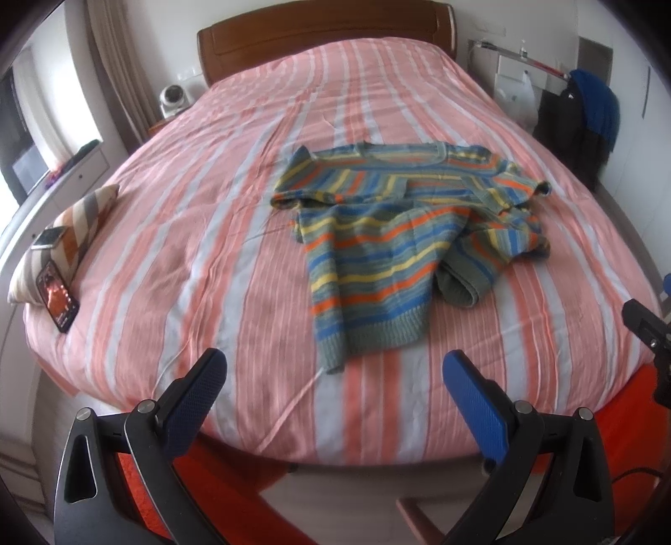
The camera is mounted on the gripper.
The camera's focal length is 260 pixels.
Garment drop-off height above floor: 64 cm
Q1. I'd like the distance from the camera to the spot at pixel <466, 177>.
A1. 0.380m

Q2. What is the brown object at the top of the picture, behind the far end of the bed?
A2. A headboard

Q3. please estimate depth for the spot at pixel <124, 390>
A3. 0.226m

Q4. Camera-wise, the spot at pixel <245, 73> or the small striped knit sweater seen at <390, 234>, which is closer?
A4. The small striped knit sweater seen at <390, 234>

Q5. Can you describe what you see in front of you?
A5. A bedroom with a large bed under a pink striped cover, a colourful garment laid out on it, a striped cushion with phones at the left, and black gripper jaws in the foreground.

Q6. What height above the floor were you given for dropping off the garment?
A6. 64 cm

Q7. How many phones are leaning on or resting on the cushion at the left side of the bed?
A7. Two phones

